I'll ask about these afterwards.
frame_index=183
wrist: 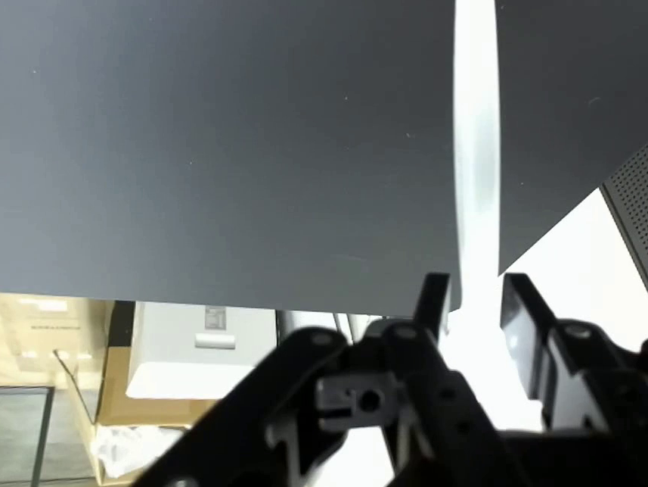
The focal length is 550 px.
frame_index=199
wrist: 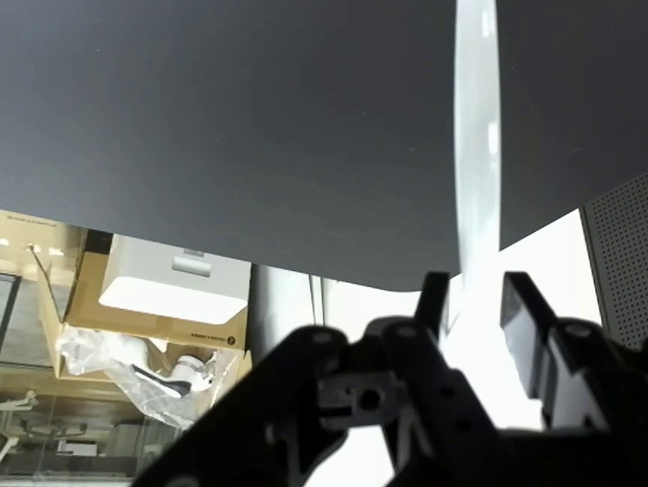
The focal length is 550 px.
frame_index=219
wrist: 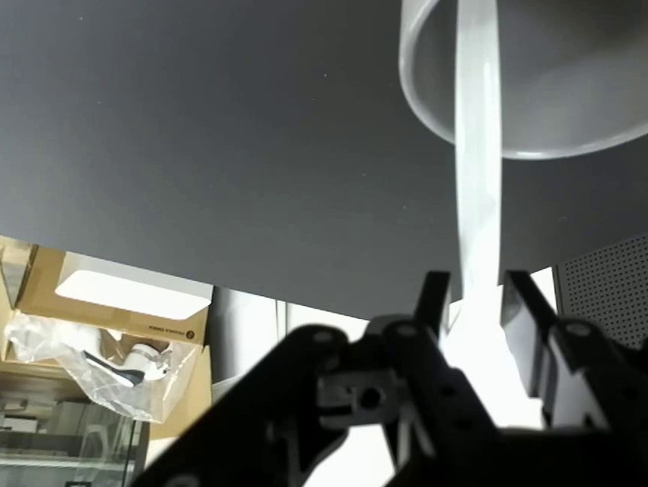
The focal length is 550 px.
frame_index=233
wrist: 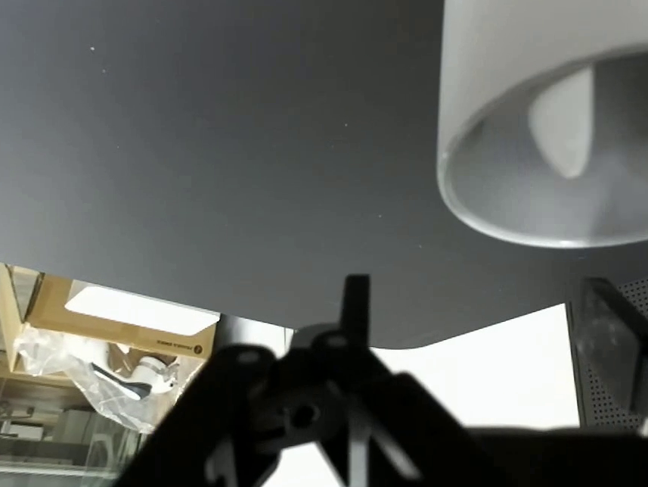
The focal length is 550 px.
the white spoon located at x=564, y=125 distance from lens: 18 centimetres.
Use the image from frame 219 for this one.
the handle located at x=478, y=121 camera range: 15 centimetres.
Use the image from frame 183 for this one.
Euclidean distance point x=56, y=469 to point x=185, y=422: 297 centimetres.
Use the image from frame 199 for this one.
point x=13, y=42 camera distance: 38 centimetres.
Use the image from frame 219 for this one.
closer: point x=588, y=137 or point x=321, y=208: Point x=588, y=137.
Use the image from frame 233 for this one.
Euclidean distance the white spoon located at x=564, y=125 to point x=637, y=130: 2 centimetres.
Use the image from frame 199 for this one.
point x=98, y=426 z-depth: 495 centimetres.
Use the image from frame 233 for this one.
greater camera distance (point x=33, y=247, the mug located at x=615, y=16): Point x=33, y=247.
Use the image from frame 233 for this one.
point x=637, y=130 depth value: 17 centimetres.
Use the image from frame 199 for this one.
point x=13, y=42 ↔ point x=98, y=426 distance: 517 centimetres.
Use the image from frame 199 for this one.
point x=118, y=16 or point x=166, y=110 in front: Point x=118, y=16.
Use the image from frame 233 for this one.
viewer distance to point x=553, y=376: 102 centimetres.
